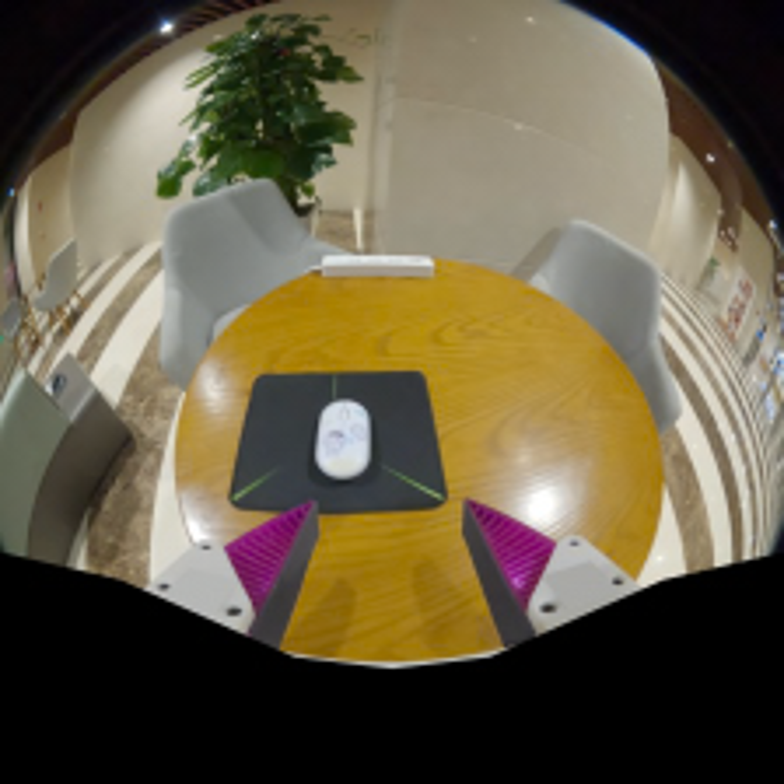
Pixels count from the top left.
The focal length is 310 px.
the white mouse how wide
In cm, please.

5.9 cm

